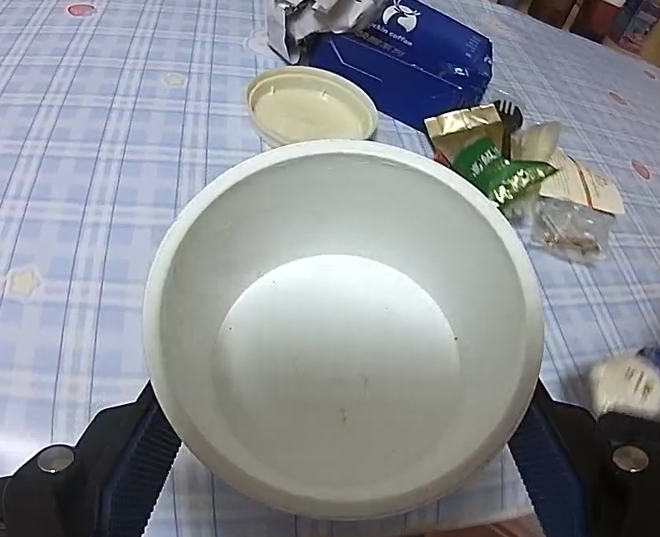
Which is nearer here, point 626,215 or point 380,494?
point 380,494

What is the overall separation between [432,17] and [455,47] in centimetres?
3.8

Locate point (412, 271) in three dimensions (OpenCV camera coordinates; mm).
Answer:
(21, 1, 130)

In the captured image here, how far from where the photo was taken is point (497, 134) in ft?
1.117

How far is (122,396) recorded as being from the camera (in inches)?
7.98

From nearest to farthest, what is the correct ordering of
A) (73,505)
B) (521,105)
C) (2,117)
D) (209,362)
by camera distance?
(73,505) < (209,362) < (2,117) < (521,105)

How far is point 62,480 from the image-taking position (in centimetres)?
7.0

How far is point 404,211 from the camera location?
0.124 metres

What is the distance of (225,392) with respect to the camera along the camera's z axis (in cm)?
10.7

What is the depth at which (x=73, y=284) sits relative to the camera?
0.226 m

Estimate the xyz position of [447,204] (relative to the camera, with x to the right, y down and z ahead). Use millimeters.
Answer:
(28, -15, 120)

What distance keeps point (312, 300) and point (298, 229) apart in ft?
0.058

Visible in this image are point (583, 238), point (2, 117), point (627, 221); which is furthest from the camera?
point (627, 221)

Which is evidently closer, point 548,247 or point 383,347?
point 383,347

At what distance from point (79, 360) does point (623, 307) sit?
33.3 centimetres

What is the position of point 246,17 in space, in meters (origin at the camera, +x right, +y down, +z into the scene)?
(-0.078, -0.228, 0.424)

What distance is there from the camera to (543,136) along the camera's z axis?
361mm

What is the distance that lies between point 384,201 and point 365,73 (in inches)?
10.63

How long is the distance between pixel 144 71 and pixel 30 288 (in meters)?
0.196

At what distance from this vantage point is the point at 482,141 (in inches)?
12.42

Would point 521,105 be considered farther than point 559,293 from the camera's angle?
Yes

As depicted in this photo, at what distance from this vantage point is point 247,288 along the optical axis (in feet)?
0.407

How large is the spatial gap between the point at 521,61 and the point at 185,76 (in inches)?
15.08
